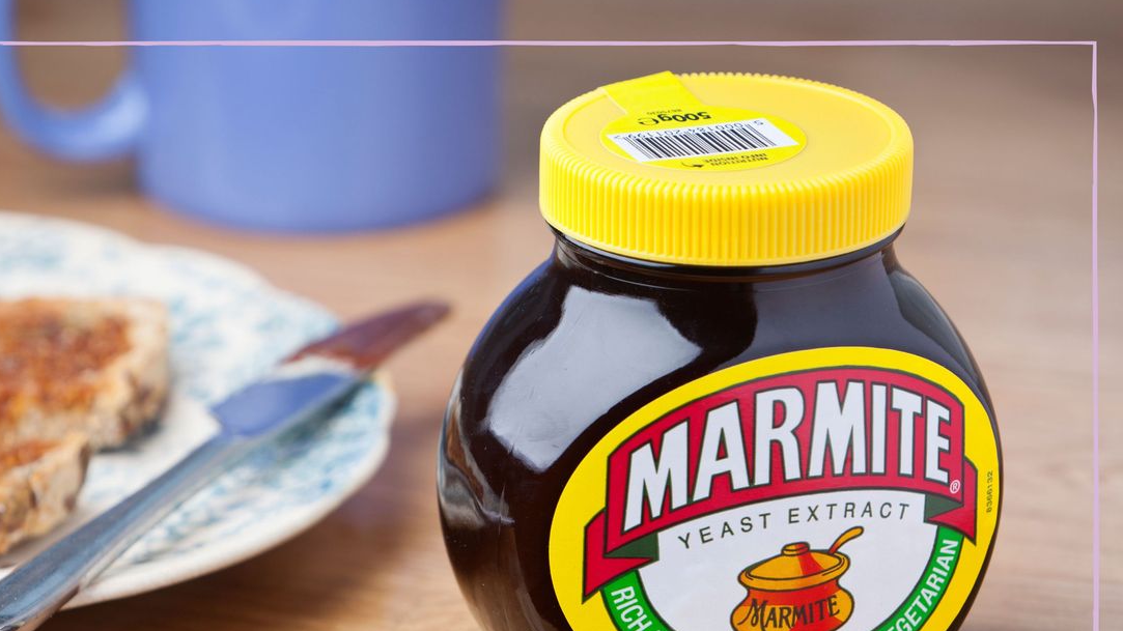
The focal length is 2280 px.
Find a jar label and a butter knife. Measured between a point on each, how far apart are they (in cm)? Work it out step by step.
Jar label: pixel (780, 531), depth ≈ 43.0 cm
Butter knife: pixel (186, 478), depth ≈ 52.3 cm
Offset in the image plane ≈ 12.3 cm
Depth offset = 52.3 - 43.0 = 9.3 cm
Total distance = √(offset in the image plane² + depth offset²) = √(12.3² + 9.3²) = 15.4 cm
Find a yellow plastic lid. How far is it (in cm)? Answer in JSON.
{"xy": [725, 168], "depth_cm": 42.2}
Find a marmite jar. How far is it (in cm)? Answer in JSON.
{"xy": [720, 423], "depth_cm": 42.4}
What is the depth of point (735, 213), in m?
0.41
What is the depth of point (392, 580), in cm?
54.3
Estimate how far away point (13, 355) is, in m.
0.62
